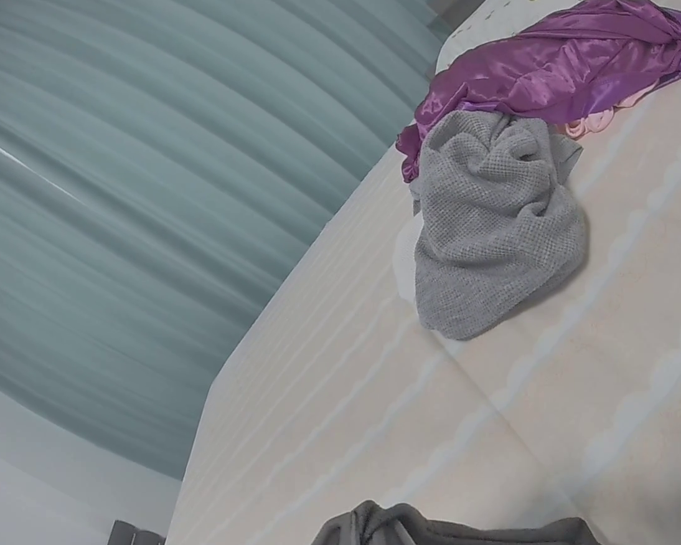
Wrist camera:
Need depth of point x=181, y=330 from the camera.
Somewhere near 159 cm.
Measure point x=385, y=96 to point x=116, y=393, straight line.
Roughly 219 cm in a straight line.
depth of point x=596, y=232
Approximately 21 cm.
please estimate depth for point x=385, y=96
Maybe 132 cm.
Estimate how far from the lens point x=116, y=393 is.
The depth is 169 cm.
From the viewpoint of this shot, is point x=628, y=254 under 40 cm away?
Yep.
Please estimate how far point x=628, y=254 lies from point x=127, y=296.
Approximately 185 cm.
